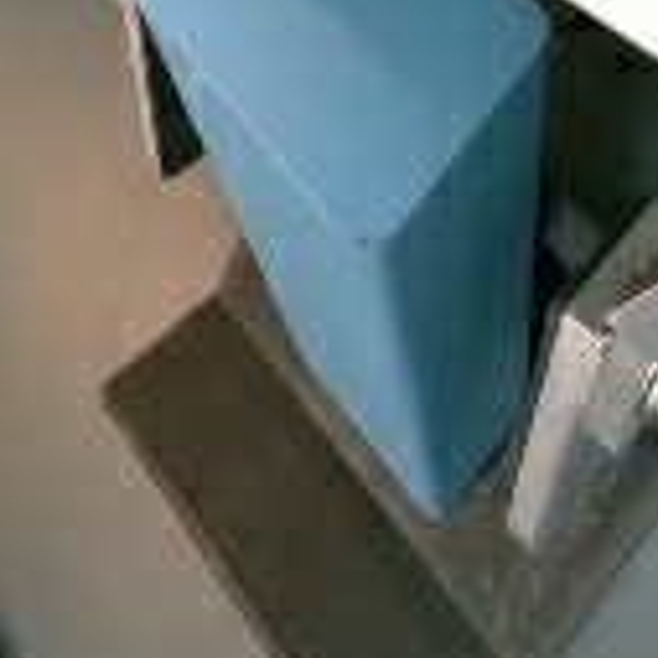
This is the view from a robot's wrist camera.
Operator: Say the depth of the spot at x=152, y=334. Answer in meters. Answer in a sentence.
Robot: Along the camera's viewing axis, the spot at x=152, y=334 is 0.259 m out.
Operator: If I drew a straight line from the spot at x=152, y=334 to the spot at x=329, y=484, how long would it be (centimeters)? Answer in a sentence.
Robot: From the spot at x=152, y=334 to the spot at x=329, y=484 it is 7.9 cm.
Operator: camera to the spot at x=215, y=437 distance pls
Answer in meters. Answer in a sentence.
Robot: Along the camera's viewing axis, the spot at x=215, y=437 is 0.214 m out.
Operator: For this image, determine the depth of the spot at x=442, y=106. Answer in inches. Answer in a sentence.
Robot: The camera sees the spot at x=442, y=106 at a depth of 3.9 in.
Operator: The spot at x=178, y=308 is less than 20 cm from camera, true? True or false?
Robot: False.
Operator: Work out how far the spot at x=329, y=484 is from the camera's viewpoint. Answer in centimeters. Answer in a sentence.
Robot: The distance between the lens and the spot at x=329, y=484 is 21.1 cm.
